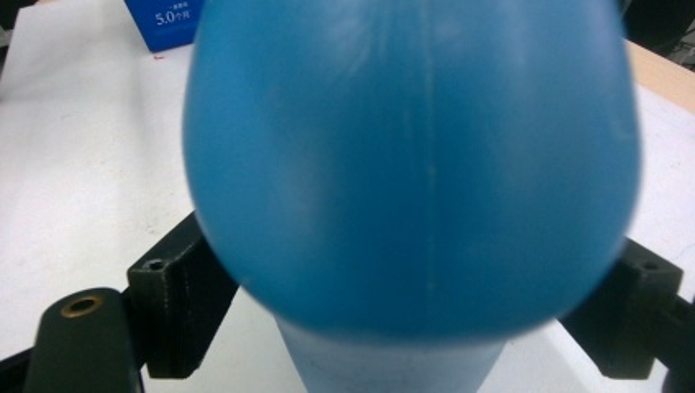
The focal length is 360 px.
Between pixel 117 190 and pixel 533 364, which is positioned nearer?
pixel 533 364

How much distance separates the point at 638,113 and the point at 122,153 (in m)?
0.379

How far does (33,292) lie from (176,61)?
0.238 m

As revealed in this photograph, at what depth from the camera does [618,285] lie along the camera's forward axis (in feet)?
0.224

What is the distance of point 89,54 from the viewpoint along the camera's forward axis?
36.7cm

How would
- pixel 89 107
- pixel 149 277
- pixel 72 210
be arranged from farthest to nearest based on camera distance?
1. pixel 89 107
2. pixel 72 210
3. pixel 149 277

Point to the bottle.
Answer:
(410, 164)

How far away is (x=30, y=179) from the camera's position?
0.843 feet

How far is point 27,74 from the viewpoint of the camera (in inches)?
13.72

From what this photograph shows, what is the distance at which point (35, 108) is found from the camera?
1.021 ft

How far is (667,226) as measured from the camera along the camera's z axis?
20.6cm

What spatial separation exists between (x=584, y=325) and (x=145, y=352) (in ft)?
0.302

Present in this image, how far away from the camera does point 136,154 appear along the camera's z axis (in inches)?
10.54

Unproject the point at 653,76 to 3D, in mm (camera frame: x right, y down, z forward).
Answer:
(256, -101, 296)

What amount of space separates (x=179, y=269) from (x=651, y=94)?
0.359 metres

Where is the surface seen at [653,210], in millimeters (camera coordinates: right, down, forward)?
(185, 9, 214)

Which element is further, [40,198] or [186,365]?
[40,198]

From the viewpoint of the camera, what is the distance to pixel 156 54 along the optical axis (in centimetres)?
35.9
